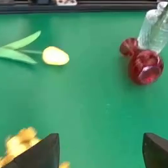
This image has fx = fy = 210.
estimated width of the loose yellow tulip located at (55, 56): 4 centimeters
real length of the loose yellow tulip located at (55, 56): 5 centimeters
